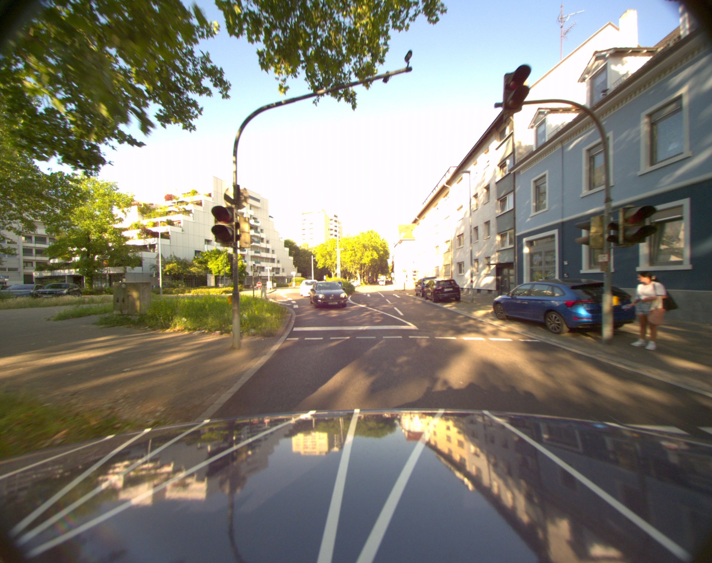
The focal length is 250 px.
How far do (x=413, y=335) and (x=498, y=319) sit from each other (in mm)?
4355

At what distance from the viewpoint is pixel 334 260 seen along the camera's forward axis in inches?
2804

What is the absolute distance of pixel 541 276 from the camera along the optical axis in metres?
13.8

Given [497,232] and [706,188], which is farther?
[497,232]

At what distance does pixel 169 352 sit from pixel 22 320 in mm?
10077

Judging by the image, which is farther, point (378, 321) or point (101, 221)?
point (101, 221)

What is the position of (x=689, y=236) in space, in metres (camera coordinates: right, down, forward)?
(9.70, -1.38, 7.30)

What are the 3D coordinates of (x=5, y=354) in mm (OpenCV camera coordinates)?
(-7628, 1526, 5424)

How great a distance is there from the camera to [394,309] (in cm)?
1432

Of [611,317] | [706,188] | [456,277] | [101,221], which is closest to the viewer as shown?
[611,317]

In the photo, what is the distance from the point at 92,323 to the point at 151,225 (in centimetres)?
5278

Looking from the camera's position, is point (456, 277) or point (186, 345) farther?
point (456, 277)

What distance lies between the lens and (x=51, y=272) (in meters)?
50.0

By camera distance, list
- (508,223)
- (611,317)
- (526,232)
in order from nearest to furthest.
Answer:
(611,317)
(526,232)
(508,223)

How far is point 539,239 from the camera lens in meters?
13.6

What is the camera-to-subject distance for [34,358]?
5233mm

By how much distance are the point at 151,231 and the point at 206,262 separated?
10.4 metres

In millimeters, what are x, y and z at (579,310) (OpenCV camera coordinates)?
(5653, 668, 6368)

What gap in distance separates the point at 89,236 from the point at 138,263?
7.01m

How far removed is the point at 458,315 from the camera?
1246 centimetres

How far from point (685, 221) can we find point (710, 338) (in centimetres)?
350

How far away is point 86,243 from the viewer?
3588 cm

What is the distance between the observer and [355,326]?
29.5 ft
